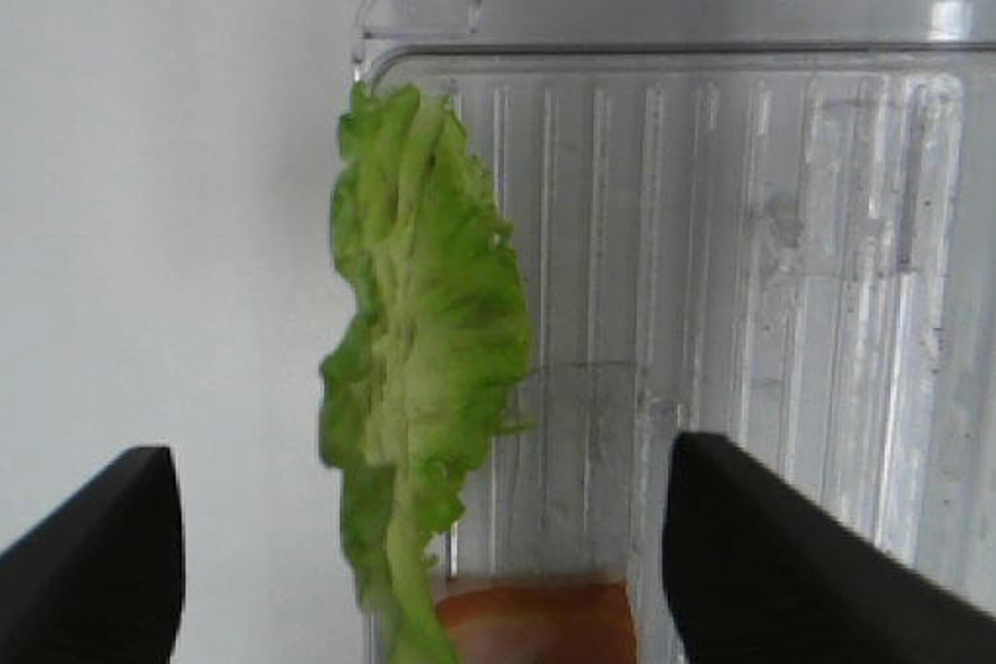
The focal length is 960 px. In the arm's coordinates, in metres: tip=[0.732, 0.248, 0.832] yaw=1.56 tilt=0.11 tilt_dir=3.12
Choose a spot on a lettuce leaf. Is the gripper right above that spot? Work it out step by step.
Lettuce leaf: at (430, 356)
Going straight down, the gripper lands at: (409, 325)
Offset right in the image ≈ 0.005 m
Offset up in the image ≈ -0.011 m
Image right, in the arm's axes = (cos(yaw), sin(yaw)) = (cos(1.56), sin(1.56)) = (0.011, 1.000)
Image up, in the arm's axes = (-sin(yaw), cos(yaw)) = (-1.000, 0.011)
Move = offset right · image right + offset up · image up = 0.005 · (0.011, 1.000) + (-0.011) · (-1.000, 0.011) = (0.011, 0.005) m
Target = tip + move = (0.732, 0.248) + (0.011, 0.005) = (0.743, 0.253) m
Length of the move = √(0.011² + 0.005²) = 0.012 m
Lined up (within 0.02 m)? 0.012 < 0.02, so yes
